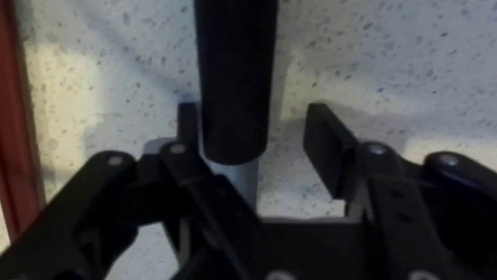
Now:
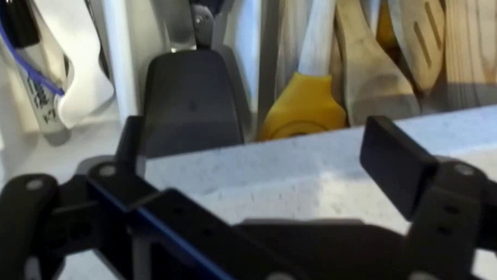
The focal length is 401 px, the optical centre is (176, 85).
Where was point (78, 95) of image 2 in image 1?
out of view
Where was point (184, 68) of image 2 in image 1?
out of view
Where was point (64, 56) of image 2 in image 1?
out of view
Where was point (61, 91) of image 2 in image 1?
out of view
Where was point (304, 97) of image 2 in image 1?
out of view
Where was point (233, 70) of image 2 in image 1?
out of view
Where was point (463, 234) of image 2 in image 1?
on the gripper
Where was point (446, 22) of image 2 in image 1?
out of view
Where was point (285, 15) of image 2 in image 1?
out of view
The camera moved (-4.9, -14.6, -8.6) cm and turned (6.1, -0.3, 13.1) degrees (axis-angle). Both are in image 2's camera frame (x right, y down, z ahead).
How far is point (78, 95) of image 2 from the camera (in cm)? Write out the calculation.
Match in image 1: out of view, so can't triangulate
Depth by eye ≈ 29.5 cm
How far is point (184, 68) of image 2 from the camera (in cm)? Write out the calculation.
Match in image 1: out of view, so can't triangulate
Depth by eye ≈ 30.7 cm
